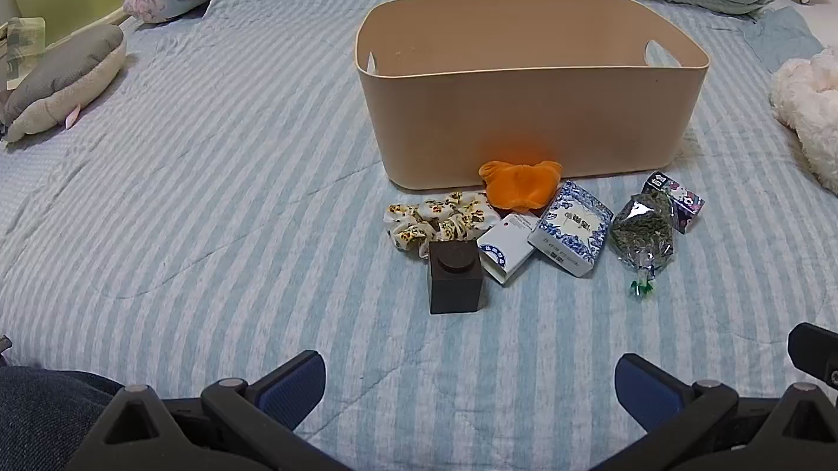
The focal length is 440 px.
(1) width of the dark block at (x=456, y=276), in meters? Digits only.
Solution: 0.033
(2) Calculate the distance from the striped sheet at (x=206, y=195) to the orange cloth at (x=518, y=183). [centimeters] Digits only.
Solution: 29.6
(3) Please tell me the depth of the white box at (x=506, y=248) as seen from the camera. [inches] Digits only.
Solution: 12.0
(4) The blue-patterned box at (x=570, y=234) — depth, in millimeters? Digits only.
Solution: 301
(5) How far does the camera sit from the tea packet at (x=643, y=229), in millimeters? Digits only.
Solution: 316
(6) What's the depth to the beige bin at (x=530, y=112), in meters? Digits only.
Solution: 0.311
